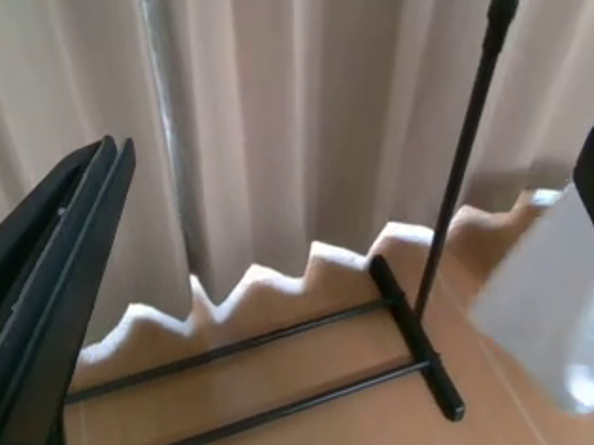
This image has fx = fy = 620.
Relative to the camera, point (x=247, y=404) sits at a depth of 1.28 m.
Point (x=564, y=168) sits 1.55 m from the camera.
The distance from the camera to point (x=223, y=255) is 1.29 m.
In the real scene, point (x=564, y=168) and point (x=247, y=404) are separated by 0.97 m, point to point.
The camera depth at point (x=83, y=415) is 1.26 m.
The distance between the lens and point (x=306, y=413) is 1.27 m.
Seen from the camera, point (x=547, y=78) lies at a depth of 1.23 m.
The vector from point (x=223, y=255) to point (x=83, y=415) has a length of 0.42 m.
